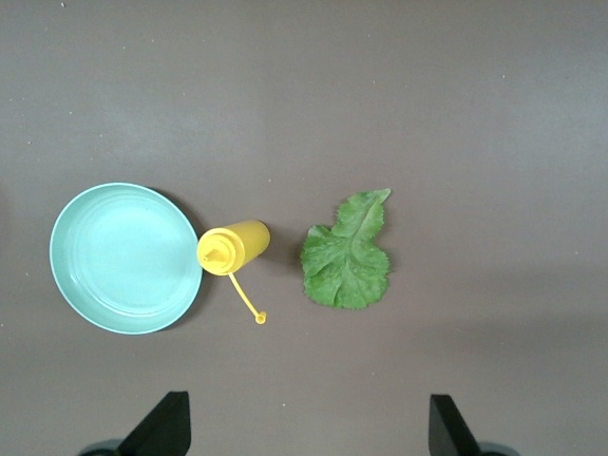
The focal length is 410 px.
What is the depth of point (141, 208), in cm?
52.6
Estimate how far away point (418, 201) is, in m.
0.525
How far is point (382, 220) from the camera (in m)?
0.521
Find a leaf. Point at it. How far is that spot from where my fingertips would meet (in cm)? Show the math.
Where the fingertips would meet: pixel (313, 403), depth ≈ 16.4 cm
Leaf: pixel (347, 254), depth ≈ 53.0 cm
Forward = object depth - fingertip depth = 53.0 - 16.4 = 36.6 cm
Right of the fingertips ≈ 2.0 cm
Down from the fingertips ≈ -6.0 cm
Total distance = √(forward² + right² + down²) = √(36.6² + 2.0² + (-6.0)²) = 37.1 cm
